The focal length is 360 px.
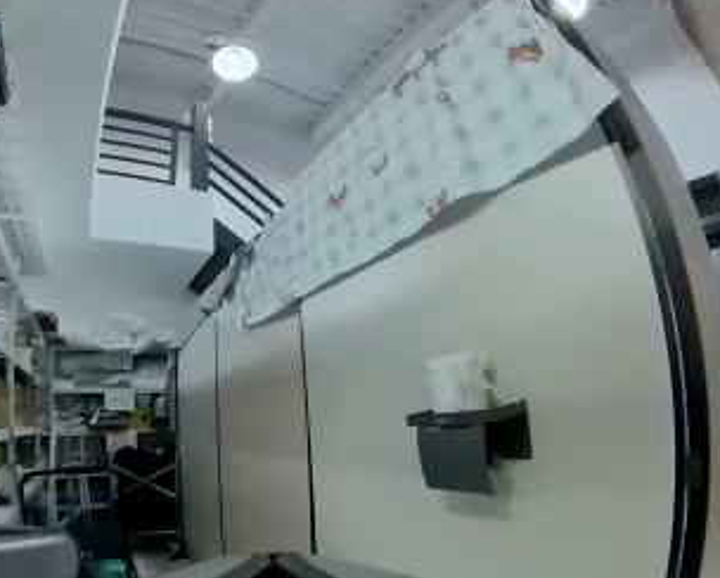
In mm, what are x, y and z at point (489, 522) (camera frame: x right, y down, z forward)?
(246, 389, 542)

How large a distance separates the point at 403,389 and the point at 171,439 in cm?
227.2

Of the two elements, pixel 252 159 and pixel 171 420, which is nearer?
pixel 171 420

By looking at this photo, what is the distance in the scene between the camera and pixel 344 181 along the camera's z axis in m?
1.003

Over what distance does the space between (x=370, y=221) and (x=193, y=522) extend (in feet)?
7.153

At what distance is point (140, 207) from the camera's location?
2738mm

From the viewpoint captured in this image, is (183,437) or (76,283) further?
(76,283)

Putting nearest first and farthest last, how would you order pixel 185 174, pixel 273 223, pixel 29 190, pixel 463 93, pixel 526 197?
pixel 526 197, pixel 463 93, pixel 273 223, pixel 29 190, pixel 185 174

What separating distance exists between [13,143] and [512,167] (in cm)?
288.2

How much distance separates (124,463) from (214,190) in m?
2.658

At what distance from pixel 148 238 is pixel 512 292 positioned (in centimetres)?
289.3

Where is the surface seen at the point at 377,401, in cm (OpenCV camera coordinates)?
(4.7, 25.6, 80.6)

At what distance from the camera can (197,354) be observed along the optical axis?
2.030m

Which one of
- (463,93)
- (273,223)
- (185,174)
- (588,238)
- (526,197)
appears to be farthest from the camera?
(185,174)

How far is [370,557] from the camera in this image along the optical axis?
0.718 meters

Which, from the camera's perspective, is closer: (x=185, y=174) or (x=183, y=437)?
(x=183, y=437)

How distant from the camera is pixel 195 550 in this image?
172.1cm

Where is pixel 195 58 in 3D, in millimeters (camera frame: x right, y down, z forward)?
(-2083, -3363, 4476)

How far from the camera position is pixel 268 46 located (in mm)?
4658

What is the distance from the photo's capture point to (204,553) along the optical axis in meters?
1.584

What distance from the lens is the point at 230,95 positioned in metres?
5.228

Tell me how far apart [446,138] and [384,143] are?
20.4cm

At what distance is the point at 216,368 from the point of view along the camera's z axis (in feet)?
5.653
